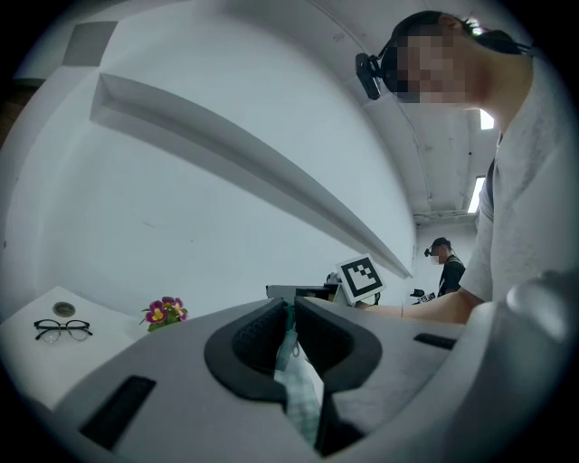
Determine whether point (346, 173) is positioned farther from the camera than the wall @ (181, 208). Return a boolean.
True
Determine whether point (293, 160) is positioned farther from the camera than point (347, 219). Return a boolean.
False
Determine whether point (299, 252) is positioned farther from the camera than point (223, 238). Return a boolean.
True
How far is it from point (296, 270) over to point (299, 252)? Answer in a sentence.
The direct distance between point (296, 270) and point (299, 252) works out to 10.4 cm.
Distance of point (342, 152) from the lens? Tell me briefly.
The z-distance from the camera to point (342, 152) is 82.4 cm.
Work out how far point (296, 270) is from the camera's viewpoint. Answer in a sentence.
From the viewpoint of this photo, point (296, 270) is 74.9 cm away.
